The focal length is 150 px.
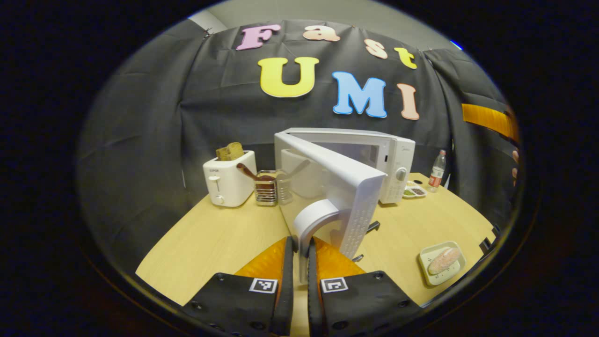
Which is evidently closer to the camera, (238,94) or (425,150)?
(238,94)

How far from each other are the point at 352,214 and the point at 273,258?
73 mm

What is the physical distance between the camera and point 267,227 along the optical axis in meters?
0.396

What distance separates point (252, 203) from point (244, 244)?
0.745 ft

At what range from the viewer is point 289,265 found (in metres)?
0.087

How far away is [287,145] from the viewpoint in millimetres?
259

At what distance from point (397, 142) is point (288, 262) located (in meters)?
0.456

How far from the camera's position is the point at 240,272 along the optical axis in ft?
0.242

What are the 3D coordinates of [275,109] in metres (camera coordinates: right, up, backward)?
(-0.138, 0.398, -0.758)

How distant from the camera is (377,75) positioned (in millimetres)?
689

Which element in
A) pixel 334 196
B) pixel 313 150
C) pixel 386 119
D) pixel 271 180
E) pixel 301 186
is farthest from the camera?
pixel 386 119

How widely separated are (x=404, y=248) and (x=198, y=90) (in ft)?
4.116

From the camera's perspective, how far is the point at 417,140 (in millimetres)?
826

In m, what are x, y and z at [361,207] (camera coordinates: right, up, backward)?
(0.049, -0.032, -0.107)

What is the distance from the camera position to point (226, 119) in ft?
2.393

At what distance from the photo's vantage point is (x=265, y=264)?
87mm

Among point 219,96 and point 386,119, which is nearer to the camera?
point 219,96

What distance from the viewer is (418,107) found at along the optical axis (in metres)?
0.742

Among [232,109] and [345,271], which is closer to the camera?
[345,271]

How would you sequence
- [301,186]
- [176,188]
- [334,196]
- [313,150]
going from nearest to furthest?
[334,196] < [313,150] < [301,186] < [176,188]

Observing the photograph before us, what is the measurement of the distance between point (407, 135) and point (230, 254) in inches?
46.84

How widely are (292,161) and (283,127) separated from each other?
0.624 metres

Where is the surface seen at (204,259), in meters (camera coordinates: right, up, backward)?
(-0.222, -0.231, -0.237)
